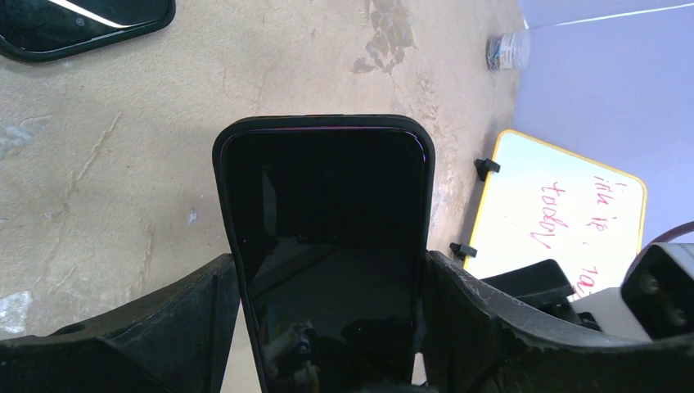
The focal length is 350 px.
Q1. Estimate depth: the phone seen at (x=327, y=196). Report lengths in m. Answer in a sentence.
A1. The phone seen at (x=327, y=196) lies at roughly 0.121 m from the camera.

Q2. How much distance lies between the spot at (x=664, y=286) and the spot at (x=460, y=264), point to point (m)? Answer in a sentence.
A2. The spot at (x=664, y=286) and the spot at (x=460, y=264) sit about 0.409 m from each other.

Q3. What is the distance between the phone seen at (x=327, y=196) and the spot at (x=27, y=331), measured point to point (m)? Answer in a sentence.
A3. The phone seen at (x=327, y=196) and the spot at (x=27, y=331) sit about 0.144 m from each other.

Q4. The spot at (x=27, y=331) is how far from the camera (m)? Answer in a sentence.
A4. The distance between the lens and the spot at (x=27, y=331) is 0.148 m.

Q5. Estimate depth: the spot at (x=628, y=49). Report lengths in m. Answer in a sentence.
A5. The spot at (x=628, y=49) appears at a camera distance of 0.695 m.

